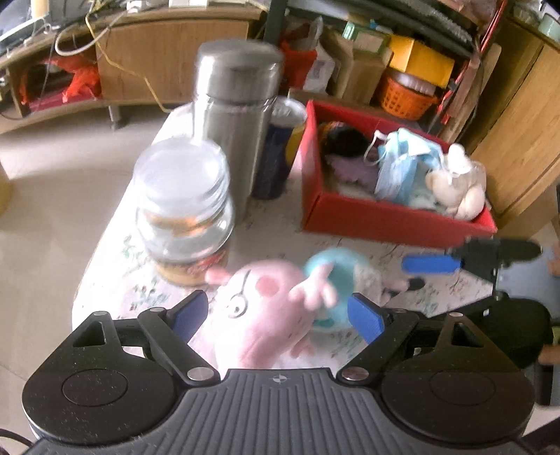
Q1. Taking depth into account, what's the distance between the pink plush pig at (266, 315) and the surface at (387, 356)?
A1. 11.9 cm

Q2. Taking depth into account, what's the distance between the drink can at (277, 151) and the surface at (205, 335)?
A2. 18.8 cm

Q3. Taking depth into account, what's the distance between the counter at (112, 259) and the cream plush toy at (455, 189)?
A3. 42.9 cm

Q4. Taking depth into account, what's the distance between the steel flask at (236, 116) and the surface at (446, 287)?
A4. 33.1 cm

